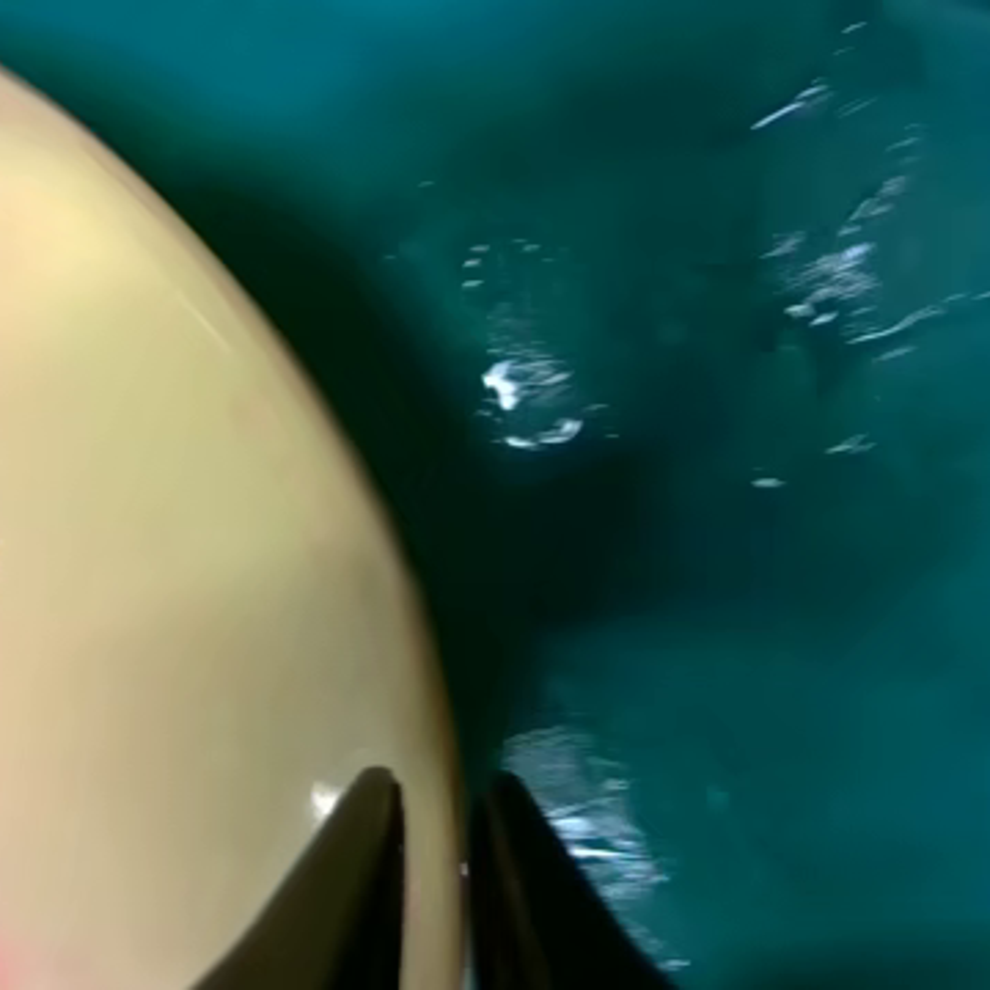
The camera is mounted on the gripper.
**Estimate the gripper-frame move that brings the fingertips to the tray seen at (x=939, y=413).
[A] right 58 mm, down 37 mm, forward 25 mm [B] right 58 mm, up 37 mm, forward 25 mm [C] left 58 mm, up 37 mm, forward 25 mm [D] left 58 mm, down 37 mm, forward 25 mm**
[B] right 58 mm, up 37 mm, forward 25 mm

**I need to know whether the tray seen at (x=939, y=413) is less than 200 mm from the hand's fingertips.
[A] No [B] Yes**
[B] Yes

